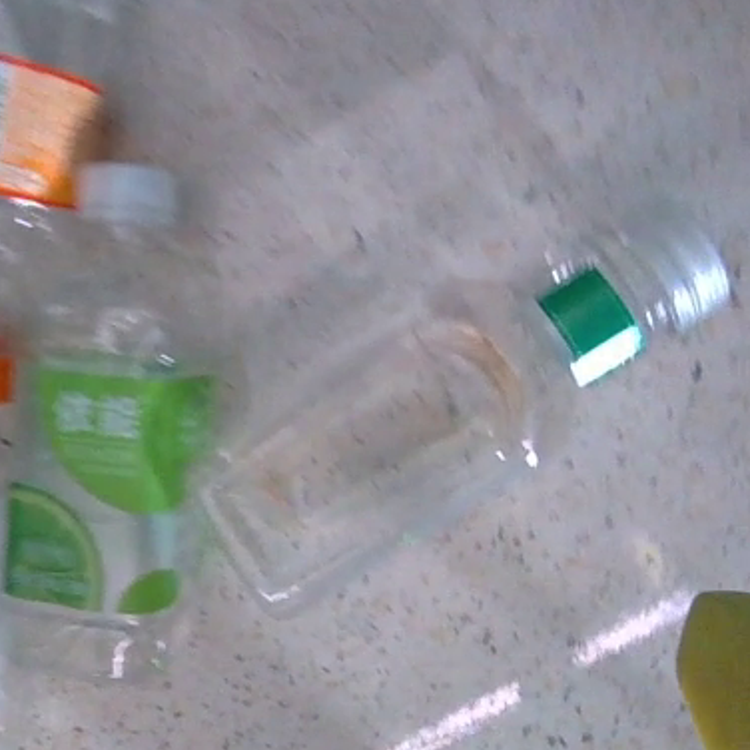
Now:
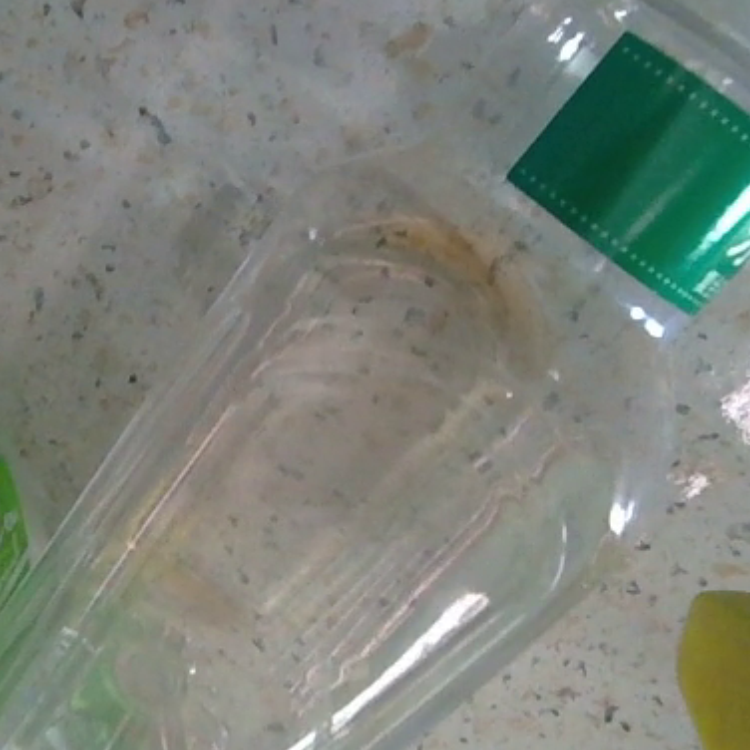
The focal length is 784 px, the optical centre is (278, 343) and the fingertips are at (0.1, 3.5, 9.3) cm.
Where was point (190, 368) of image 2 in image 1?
[329, 368]
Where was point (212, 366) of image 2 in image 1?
[340, 370]
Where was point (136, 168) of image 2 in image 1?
[340, 256]
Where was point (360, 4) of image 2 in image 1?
[477, 224]
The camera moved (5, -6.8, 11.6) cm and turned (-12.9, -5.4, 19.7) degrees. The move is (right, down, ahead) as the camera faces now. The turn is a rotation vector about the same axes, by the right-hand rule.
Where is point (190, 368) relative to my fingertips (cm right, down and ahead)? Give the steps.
In image 1: (329, 368)
Lens distortion: small
Corrected for the turn = (329, 368) rotated by (12.9, 5.4, -19.7) degrees = (379, 160)
Shift in y = 160 − 368 = -208 px
Pixels from centre = 160 − 343 = -183 px
Depth = (focal length × move down − pixels from centre × move ahead) / shift = (784 × (-6.8) − (-183) × 11.6) / (-208) = (-5331.2 − (-2122.8)) / (-208) = -3208.4 / (-208) = 15.4 cm
Right of the camera = (x − centre x) × depth / focal length = (190 − 278) × 15.4 / 784 = -1.7 cm
Down from the camera = (y − centre y) × depth / focal length = (368 − 343) × 15.4 / 784 = 0.5 cm
From the fingertips = (right, down, depth) − fingertips = (-1.7, 0.5, 15.4) − (0.1, 3.5, 9.3) = (-1.8, -3.0, 6.1) cm
Between the fingers? no
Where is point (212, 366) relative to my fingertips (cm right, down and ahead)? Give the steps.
In image 1: (340, 370)
Lens distortion: small
Corrected for the turn = (340, 370) rotated by (12.9, 5.4, -19.7) degrees = (391, 158)
Shift in y = 158 − 366 = -208 px
Pixels from centre = 158 − 343 = -185 px
Depth = (focal length × move down − pixels from centre × move ahead) / shift = (784 × (-6.8) − (-185) × 11.6) / (-208) = (-5331.2 − (-2146)) / (-208) = -3185.2 / (-208) = 15.3 cm
Right of the camera = (x − centre x) × depth / focal length = (212 − 278) × 15.3 / 784 = -1.3 cm
Down from the camera = (y − centre y) × depth / focal length = (366 − 343) × 15.3 / 784 = 0.4 cm
From the fingertips = (right, down, depth) − fingertips = (-1.3, 0.4, 15.3) − (0.1, 3.5, 9.3) = (-1.4, -3.1, 6.0) cm
Between the fingers? no
